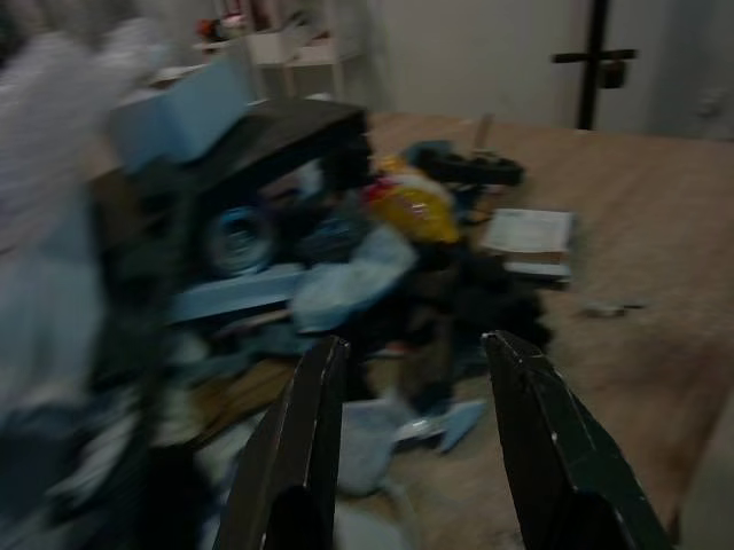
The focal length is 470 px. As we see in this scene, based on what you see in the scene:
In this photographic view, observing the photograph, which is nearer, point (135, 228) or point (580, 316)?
point (135, 228)

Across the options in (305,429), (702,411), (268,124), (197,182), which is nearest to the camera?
(305,429)

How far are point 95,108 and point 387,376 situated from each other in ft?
0.771

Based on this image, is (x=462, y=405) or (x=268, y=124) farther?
(x=268, y=124)

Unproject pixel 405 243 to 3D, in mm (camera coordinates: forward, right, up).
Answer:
(366, 27, 24)

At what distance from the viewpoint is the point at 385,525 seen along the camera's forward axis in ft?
0.752

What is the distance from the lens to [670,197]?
1.484 feet

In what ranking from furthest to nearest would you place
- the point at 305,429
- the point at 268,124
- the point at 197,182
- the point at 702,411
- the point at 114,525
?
the point at 268,124, the point at 197,182, the point at 702,411, the point at 114,525, the point at 305,429

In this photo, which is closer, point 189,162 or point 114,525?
point 114,525

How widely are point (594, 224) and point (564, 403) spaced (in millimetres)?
401

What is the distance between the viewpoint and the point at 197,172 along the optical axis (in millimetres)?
321

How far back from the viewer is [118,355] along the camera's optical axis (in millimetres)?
227

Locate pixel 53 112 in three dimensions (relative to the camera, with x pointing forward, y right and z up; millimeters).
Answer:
(250, -170, 87)

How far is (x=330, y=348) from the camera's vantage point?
0.097 metres

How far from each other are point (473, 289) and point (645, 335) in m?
0.119

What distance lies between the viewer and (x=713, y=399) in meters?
0.262

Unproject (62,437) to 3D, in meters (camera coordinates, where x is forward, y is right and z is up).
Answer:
(0.207, -0.136, -0.072)

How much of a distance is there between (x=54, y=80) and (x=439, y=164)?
0.294 m

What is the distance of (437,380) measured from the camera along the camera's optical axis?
27.6 centimetres

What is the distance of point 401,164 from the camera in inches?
16.31

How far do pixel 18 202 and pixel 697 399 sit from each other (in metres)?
0.394

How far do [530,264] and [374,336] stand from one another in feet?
0.464

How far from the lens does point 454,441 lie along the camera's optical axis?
26.7cm
